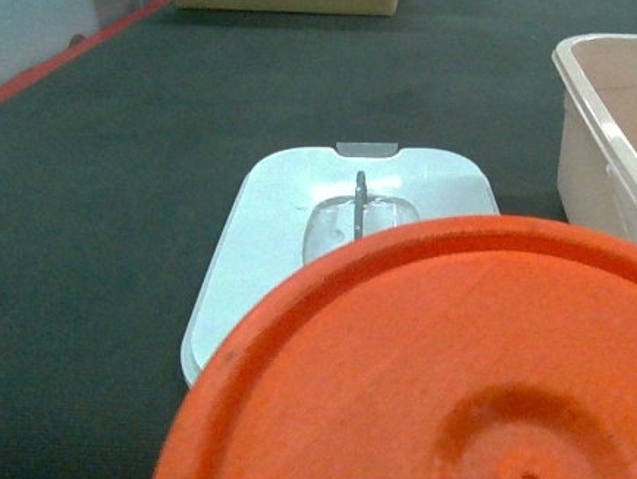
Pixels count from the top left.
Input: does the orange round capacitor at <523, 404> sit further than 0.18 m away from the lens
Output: No
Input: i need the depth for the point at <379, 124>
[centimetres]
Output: 72.1 cm from the camera.
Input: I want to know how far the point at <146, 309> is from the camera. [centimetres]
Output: Looks like 45.2 cm.
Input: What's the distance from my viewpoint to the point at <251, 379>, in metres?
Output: That's 0.085 m.
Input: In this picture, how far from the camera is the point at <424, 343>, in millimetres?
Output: About 85 mm.
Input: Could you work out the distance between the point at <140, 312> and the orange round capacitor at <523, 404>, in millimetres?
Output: About 403 mm.
